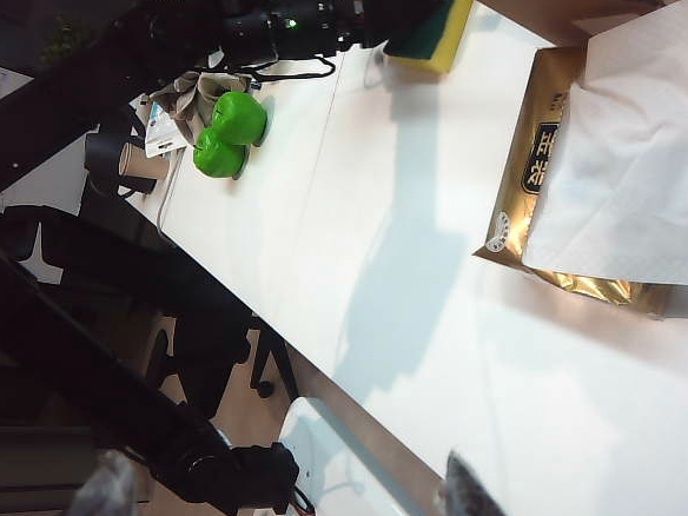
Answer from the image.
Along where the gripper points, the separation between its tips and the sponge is 43.5 centimeters.
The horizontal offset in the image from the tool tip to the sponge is 7.5 centimeters right.
